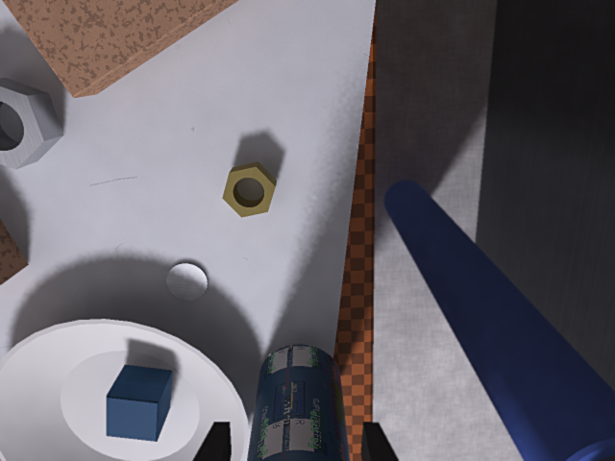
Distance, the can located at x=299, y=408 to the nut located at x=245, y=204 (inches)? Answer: Straight line: 4.4 inches.
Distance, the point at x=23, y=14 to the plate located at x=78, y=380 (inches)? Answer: Straight line: 8.6 inches.
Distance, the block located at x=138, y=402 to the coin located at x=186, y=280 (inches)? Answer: Straight line: 3.0 inches.
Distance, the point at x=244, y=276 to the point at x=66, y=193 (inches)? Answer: Straight line: 4.4 inches.
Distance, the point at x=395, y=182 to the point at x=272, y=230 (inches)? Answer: Straight line: 28.6 inches.
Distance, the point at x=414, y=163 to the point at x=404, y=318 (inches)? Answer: Straight line: 14.4 inches.
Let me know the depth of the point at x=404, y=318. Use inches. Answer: Maybe 42.1 inches.
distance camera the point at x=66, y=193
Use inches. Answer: Roughly 10.2 inches from the viewpoint.
